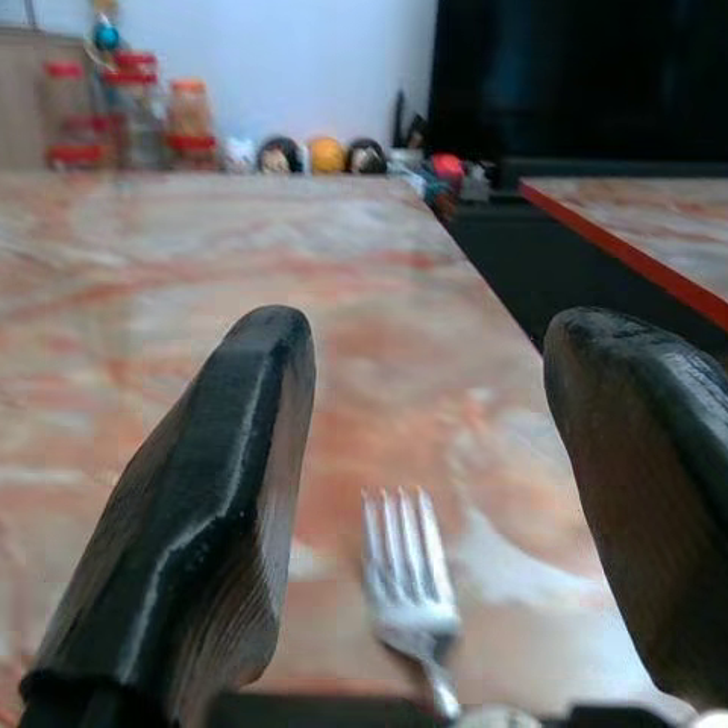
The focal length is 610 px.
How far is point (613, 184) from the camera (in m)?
0.767
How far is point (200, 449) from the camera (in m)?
0.061
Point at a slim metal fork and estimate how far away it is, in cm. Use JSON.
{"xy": [407, 586], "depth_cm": 17.9}
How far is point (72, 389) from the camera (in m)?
0.290
